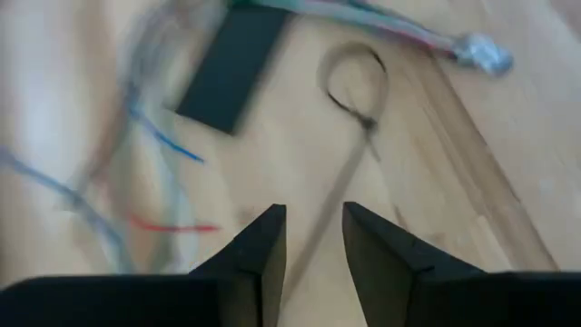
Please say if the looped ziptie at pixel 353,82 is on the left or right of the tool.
right
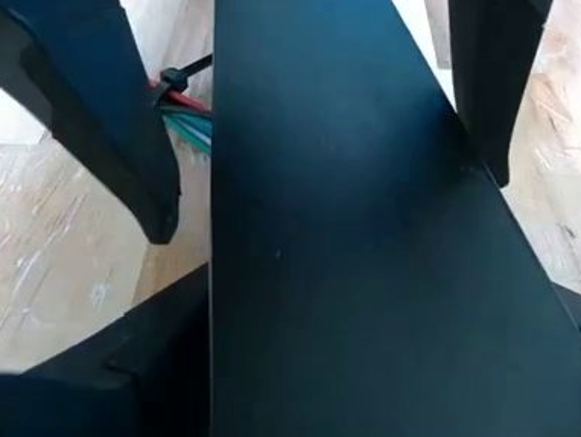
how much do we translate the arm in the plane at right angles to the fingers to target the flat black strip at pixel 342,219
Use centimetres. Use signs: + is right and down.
-0.6, -2.3
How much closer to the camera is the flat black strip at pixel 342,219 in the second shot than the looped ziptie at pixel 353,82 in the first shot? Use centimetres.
10.2
